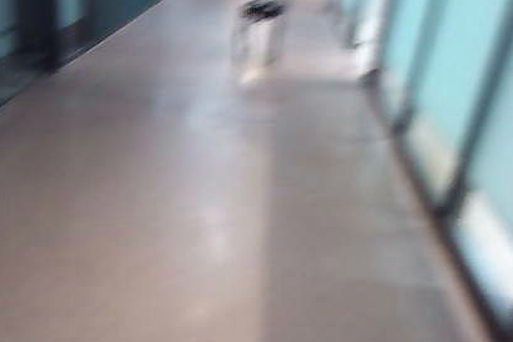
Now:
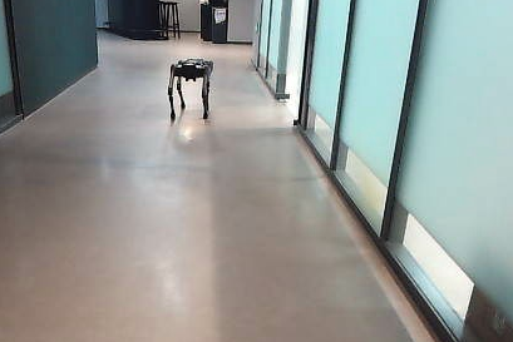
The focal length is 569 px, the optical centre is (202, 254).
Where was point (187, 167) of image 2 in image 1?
[247, 117]
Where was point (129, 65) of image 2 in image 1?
[196, 0]
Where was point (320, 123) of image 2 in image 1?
[391, 80]
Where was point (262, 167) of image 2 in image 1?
[324, 123]
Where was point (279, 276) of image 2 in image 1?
[329, 242]
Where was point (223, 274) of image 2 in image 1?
[273, 235]
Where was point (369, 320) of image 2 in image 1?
[417, 297]
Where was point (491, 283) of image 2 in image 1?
out of view
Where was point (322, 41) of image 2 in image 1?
out of view
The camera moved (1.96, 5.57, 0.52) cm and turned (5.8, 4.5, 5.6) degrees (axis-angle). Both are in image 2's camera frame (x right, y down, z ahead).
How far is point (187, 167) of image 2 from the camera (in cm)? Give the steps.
Same point in image 1: (247, 117)
Lens distortion: small
Corrected for the turn = (247, 117) rotated by (-5.8, -4.5, -5.6) degrees = (191, 175)
Shift in y = 175 - 167 = 8 px, too small to triangulate
Depth ≈ 361.6 cm
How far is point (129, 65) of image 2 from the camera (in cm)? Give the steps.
Same point in image 1: (196, 0)
Lens distortion: small
Corrected for the turn = (196, 0) rotated by (-5.8, -4.5, -5.6) degrees = (131, 69)
Shift in y = 69 - 65 = 4 px, too small to triangulate
Depth ≈ 661.1 cm
